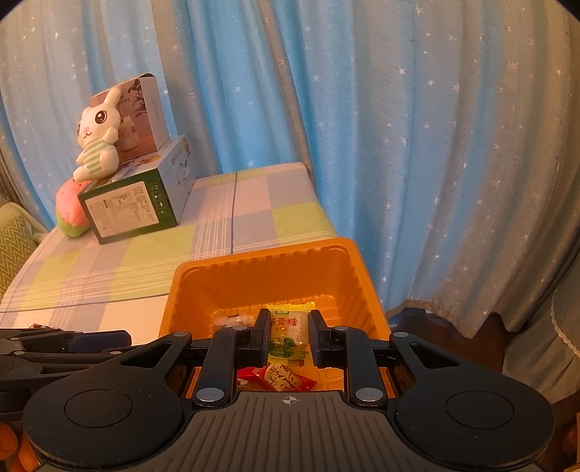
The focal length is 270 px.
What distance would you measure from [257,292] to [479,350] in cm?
112.6

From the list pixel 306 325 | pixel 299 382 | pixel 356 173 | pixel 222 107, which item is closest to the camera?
pixel 306 325

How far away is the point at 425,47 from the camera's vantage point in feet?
1.474

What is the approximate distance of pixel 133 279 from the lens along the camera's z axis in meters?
0.396

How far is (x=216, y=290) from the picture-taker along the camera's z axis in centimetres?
32.0

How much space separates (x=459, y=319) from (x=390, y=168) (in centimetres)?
77.0

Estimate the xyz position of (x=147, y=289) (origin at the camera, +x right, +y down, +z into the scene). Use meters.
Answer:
(-0.216, 0.059, 0.374)

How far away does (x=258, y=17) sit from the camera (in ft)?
1.501

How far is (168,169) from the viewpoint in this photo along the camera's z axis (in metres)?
0.474

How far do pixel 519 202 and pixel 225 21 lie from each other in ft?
3.172

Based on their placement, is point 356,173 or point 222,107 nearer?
point 222,107

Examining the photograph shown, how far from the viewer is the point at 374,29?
44.4 cm

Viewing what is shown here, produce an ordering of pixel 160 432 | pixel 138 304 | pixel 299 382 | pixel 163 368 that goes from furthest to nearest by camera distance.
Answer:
pixel 138 304, pixel 299 382, pixel 163 368, pixel 160 432

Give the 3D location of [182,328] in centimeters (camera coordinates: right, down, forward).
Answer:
(-11.2, 8.1, 26.4)

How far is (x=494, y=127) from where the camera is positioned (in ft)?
1.731

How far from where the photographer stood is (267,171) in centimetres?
64.5

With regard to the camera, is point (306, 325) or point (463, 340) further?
point (463, 340)

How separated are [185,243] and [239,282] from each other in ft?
0.623

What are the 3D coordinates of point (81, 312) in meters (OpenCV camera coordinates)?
(-0.345, 0.102, 0.347)

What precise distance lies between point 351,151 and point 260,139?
25.8 centimetres

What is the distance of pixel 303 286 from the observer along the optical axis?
1.070ft

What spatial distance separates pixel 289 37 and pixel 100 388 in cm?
69.2

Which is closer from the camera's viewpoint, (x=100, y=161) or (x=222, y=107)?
(x=100, y=161)
